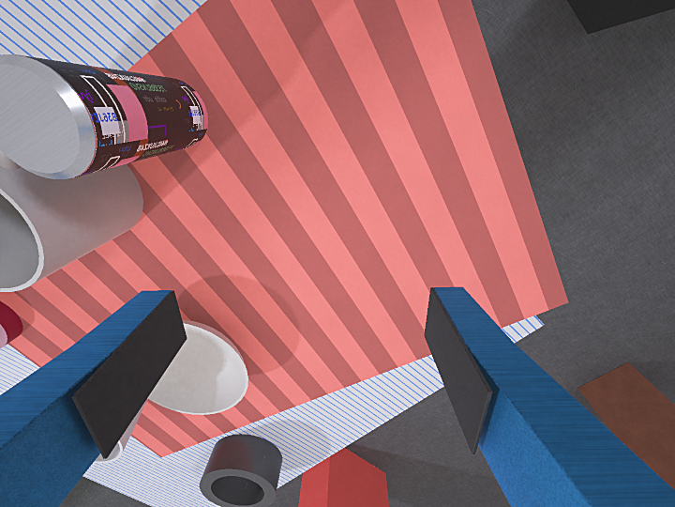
| how much farther the bowl at (202, 374) is than the mug at (59, 219) | 18.1 cm |
| how much farther the spot at (179, 7) is than the can at (91, 116) | 8.6 cm |
| how much farther the spot at (648, 454) is than the spot at (307, 224) | 84.9 cm |
| how much farther the spot at (570, 139) is than the spot at (407, 230) | 68.4 cm |
| how much farther the spot at (284, 51) is than the spot at (127, 80) | 6.1 cm |
| estimated 3D distance, the mug at (59, 219) to the spot at (307, 224) | 18.4 cm |
| Distance (the can at (91, 116), the bowl at (202, 374)) | 33.6 cm |
